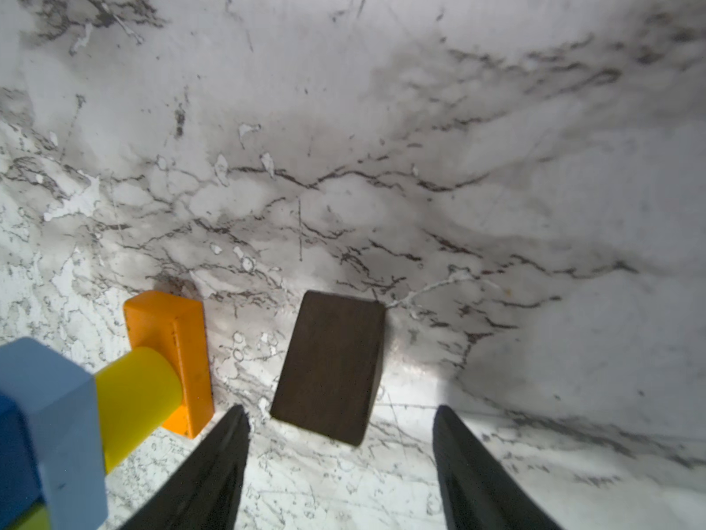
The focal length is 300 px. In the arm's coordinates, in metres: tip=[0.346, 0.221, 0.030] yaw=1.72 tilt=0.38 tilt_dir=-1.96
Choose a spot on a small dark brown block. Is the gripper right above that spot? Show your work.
Small dark brown block: at (326, 391)
Where the gripper would land: (354, 386)
Gap right in the picture ≈ -0.003 m
Gap up in the picture ≈ 0.014 m
Picture right, in the arm's axes = (cos(yaw), sin(yaw)) = (cos(1.72), sin(1.72)) = (-0.149, 0.989)
Picture up, in the arm's axes = (-sin(yaw), cos(yaw)) = (-0.989, -0.149)
Move = gap right × picture right + gap up × picture up = -0.003 × (-0.149, 0.989) + 0.014 × (-0.989, -0.149) = (-0.013, -0.005) m
Target = tip + move = (0.346, 0.221) + (-0.013, -0.005) = (0.333, 0.216) m
Length of the move = √((-0.013)² + (-0.005)²) = 0.014 m
Lined up (within 0.02 m)? 0.014 < 0.02, so yes
